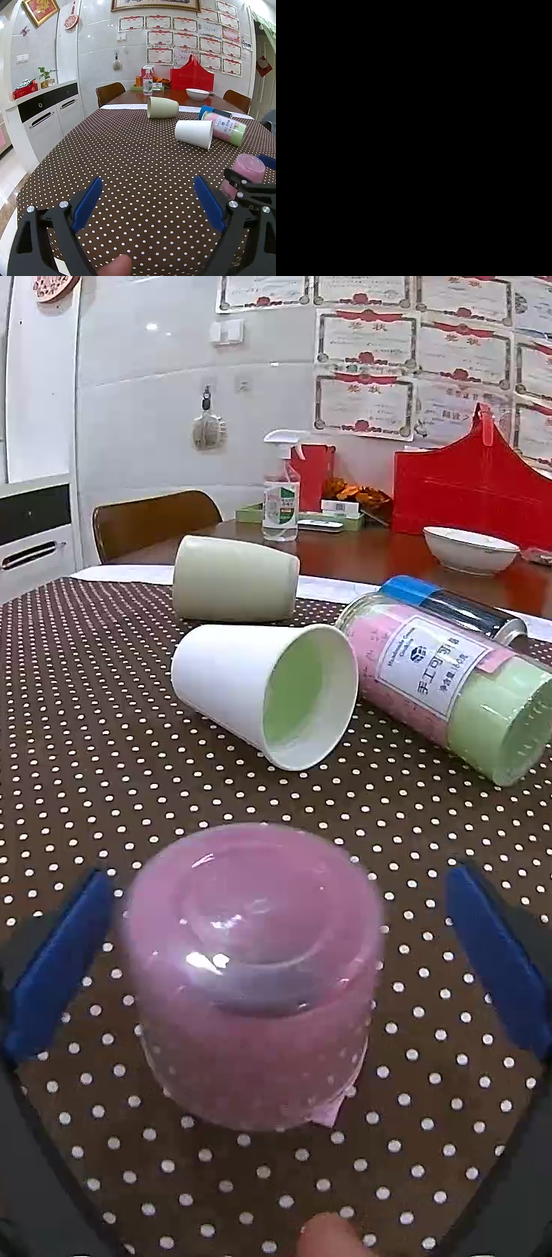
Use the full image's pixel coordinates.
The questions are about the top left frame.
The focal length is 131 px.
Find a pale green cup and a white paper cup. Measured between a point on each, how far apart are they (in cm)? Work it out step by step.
Pale green cup: at (162, 107), depth ≈ 43.8 cm
White paper cup: at (195, 132), depth ≈ 28.6 cm
Gap in the image plane ≈ 11.4 cm
Depth gap = 43.8 − 28.6 = 15.2 cm
Straight-line distance = √(gap in the image plane² + depth gap²) = √(11.4² + 15.2²) = 19.0 cm
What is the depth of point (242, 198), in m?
0.092
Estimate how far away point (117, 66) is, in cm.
122.7
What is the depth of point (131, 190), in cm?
20.6
